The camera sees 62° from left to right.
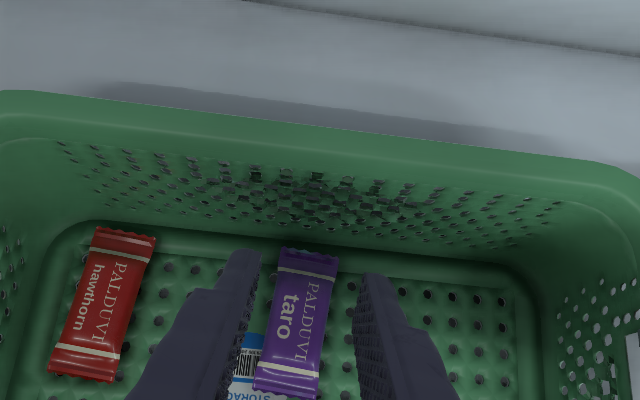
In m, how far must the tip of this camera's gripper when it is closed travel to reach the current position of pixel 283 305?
0.037

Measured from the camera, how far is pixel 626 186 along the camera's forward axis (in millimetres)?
220

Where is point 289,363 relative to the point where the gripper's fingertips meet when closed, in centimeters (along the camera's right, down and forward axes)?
(-0.8, 3.6, 2.6)

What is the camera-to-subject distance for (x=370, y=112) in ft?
0.965

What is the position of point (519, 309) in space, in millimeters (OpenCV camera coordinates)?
(98, 54, 262)

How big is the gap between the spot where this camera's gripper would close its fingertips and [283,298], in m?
0.037

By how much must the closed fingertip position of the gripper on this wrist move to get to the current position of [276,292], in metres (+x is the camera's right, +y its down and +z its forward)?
(-0.015, 0.007, 0.036)

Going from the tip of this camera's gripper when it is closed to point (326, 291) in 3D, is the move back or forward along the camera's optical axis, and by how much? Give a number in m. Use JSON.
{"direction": "forward", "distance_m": 0.038}

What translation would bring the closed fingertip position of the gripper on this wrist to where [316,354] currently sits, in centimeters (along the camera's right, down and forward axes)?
(0.3, 3.3, 2.8)

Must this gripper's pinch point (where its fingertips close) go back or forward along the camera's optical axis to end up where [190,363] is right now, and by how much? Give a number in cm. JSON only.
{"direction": "back", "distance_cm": 9.0}

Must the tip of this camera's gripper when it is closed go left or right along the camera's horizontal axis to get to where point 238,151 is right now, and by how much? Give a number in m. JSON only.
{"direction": "left", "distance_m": 0.028}

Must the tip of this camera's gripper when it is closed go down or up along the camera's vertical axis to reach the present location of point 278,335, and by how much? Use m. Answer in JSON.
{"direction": "down", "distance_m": 0.024}

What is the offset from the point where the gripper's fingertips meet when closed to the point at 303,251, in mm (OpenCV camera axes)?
(-3, -10, 47)

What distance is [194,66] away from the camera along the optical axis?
292 millimetres

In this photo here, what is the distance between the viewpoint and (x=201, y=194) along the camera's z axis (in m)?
0.238

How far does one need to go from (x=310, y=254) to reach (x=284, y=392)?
0.205 ft

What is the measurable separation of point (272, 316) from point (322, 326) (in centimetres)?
2.3

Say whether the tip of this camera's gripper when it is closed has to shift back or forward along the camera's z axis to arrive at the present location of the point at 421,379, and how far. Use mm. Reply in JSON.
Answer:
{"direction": "back", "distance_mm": 76}

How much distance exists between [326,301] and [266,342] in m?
0.032

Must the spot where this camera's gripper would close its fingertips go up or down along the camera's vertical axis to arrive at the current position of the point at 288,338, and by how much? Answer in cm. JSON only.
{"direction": "down", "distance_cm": 2.6}
